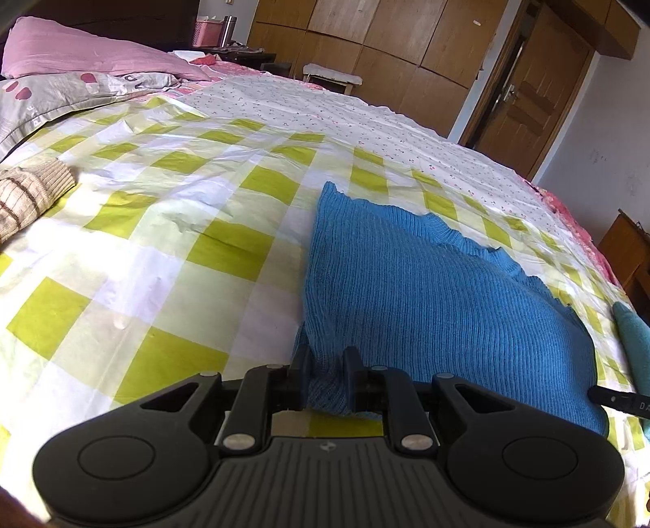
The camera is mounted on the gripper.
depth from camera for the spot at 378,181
40.8 centimeters

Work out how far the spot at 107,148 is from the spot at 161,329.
28.2 centimeters

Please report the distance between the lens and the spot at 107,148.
27.8 centimeters

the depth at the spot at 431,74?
167.2 centimeters

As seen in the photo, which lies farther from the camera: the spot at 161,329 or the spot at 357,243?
The spot at 357,243

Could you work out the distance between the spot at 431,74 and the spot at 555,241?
178.6 centimeters

